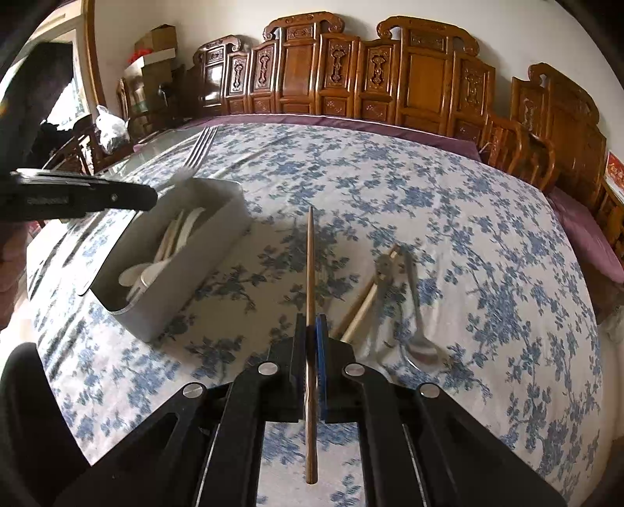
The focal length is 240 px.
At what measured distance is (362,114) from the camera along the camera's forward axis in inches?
41.29

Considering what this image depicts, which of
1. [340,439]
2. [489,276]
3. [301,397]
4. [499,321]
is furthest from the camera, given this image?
[489,276]

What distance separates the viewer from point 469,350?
172 mm

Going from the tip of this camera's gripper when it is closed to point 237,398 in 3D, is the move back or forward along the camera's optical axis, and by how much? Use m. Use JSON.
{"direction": "back", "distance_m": 0.066}

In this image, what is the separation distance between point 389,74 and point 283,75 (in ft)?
2.002

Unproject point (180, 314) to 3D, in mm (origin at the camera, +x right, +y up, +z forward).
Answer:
(-131, -51, 213)

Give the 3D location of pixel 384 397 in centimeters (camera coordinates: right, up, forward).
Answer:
(2.3, -4.1, 6.3)

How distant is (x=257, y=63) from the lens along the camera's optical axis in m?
1.093

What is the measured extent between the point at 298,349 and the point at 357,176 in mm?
348

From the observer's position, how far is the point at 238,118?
1.209m

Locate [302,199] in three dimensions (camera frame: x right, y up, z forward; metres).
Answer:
(-0.011, 0.090, 0.334)

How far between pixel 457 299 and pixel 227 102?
1.762 metres

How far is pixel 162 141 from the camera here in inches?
27.93

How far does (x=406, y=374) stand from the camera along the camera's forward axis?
16.7cm

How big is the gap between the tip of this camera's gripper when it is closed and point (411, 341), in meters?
0.107

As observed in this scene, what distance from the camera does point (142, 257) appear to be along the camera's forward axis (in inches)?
10.31

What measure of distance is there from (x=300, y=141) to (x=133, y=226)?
1.340ft

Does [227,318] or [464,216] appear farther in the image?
[464,216]

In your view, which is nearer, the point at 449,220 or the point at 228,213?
the point at 228,213

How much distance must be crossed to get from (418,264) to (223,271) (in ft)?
0.697

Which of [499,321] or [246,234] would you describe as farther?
[246,234]

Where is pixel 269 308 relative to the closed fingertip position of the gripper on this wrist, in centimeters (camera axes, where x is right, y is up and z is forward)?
(-3.9, -0.5, 8.7)

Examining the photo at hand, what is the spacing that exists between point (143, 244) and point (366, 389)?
31.4cm

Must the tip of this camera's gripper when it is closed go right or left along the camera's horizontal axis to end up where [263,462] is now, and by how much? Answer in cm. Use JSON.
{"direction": "left", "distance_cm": 3.4}

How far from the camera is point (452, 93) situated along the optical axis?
2.532ft

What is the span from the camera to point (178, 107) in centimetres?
135.7

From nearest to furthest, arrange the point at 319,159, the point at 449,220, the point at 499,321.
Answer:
the point at 499,321, the point at 449,220, the point at 319,159
